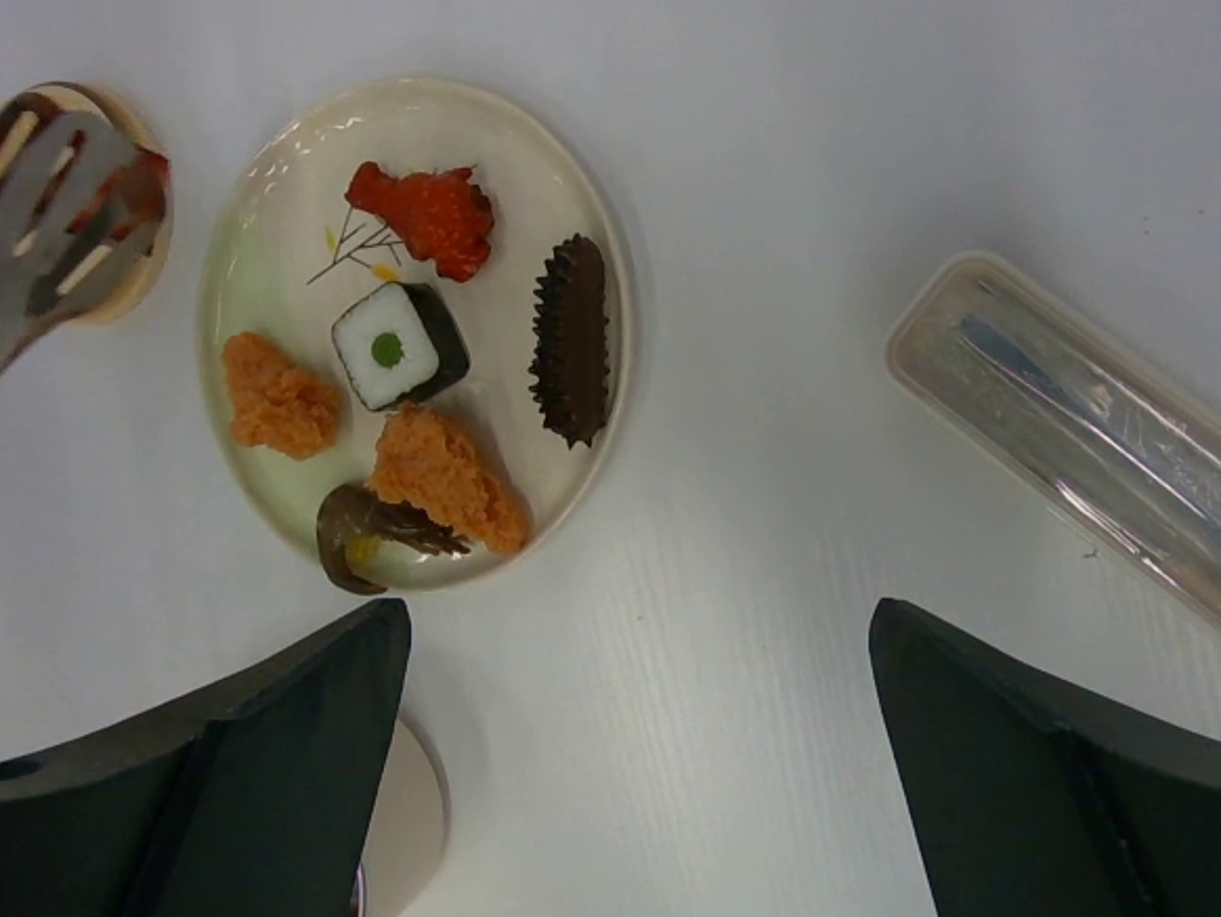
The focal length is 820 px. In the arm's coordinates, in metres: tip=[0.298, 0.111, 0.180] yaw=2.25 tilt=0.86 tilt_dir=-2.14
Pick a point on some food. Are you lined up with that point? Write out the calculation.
Food: at (439, 215)
Spot straight below the gripper: (796, 535)
Offset right in the picture ≈ -0.127 m
Offset up in the picture ≈ 0.120 m
Picture right, in the arm's axes = (cos(yaw), sin(yaw)) = (cos(2.25), sin(2.25)) = (-0.628, 0.778)
Picture up, in the arm's axes = (-sin(yaw), cos(yaw)) = (-0.778, -0.628)
Move = offset right × picture right + offset up × picture up = -0.127 × (-0.628, 0.778) + 0.120 × (-0.778, -0.628) = (-0.014, -0.174) m
Target = tip + move = (0.298, 0.111) + (-0.014, -0.174) = (0.284, -0.063) m
Distance to move = √((-0.014)² + (-0.174)²) = 0.175 m
Lined up (within 0.02 m)? 0.175 ≥ 0.02, so no
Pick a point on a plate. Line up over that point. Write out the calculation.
Plate: at (286, 267)
Spot straight below the gripper: (796, 535)
Offset right in the picture ≈ -0.222 m
Offset up in the picture ≈ 0.114 m
Picture right, in the arm's axes = (cos(yaw), sin(yaw)) = (cos(2.25), sin(2.25)) = (-0.628, 0.778)
Picture up, in the arm's axes = (-sin(yaw), cos(yaw)) = (-0.778, -0.628)
Move = offset right × picture right + offset up × picture up = -0.222 × (-0.628, 0.778) + 0.114 × (-0.778, -0.628) = (0.051, -0.244) m
Target = tip + move = (0.298, 0.111) + (0.051, -0.244) = (0.349, -0.133) m
Distance to move = √(0.051² + (-0.244)²) = 0.249 m
Lined up before moving (within 0.02 m)? 0.249 ≥ 0.02, so no
